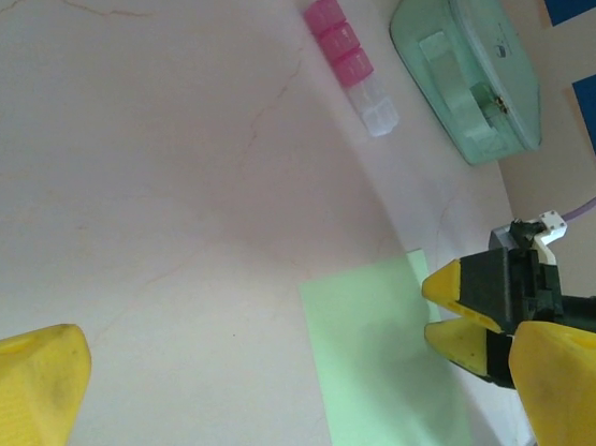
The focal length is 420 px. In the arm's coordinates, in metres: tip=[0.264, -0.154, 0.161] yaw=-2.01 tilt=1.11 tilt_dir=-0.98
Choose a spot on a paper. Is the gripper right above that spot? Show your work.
Paper: at (392, 392)
Where the gripper would land: (65, 363)
Gap right in the image ≈ 0.259 m
Gap up in the image ≈ -0.018 m
Image right, in the arm's axes = (cos(yaw), sin(yaw)) = (cos(-2.01), sin(-2.01)) = (-0.425, -0.905)
Image up, in the arm's axes = (-sin(yaw), cos(yaw)) = (0.905, -0.425)
Move = gap right · image right + gap up · image up = 0.259 · (-0.425, -0.905) + (-0.018) · (0.905, -0.425) = (-0.126, -0.227) m
Goal = tip + move = (0.264, -0.154) + (-0.126, -0.227) = (0.138, -0.381) m
Length of the move = √((-0.126)² + (-0.227)²) = 0.260 m
Lined up (within 0.02 m)? 0.260 ≥ 0.02, so no
